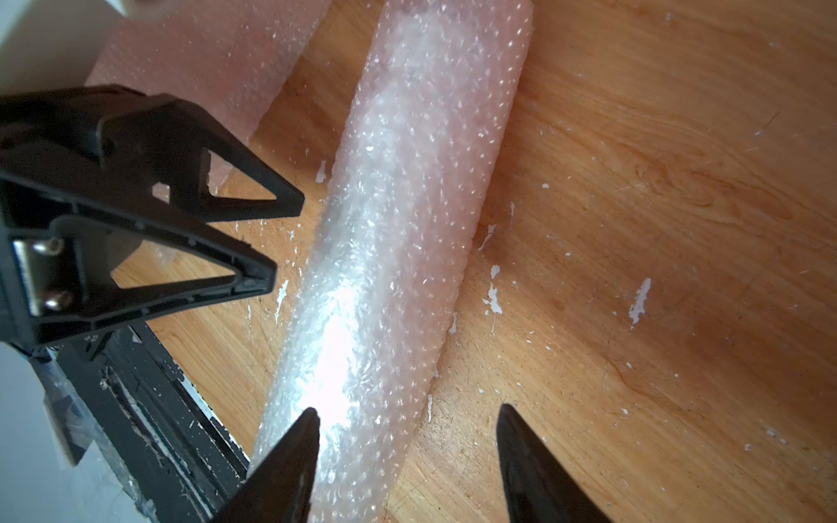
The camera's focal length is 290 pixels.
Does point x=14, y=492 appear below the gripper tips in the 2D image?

yes

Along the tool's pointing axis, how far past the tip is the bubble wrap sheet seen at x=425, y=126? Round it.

around 10 centimeters

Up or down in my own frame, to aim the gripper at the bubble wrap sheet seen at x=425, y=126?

up

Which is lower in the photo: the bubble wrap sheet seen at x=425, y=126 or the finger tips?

the finger tips

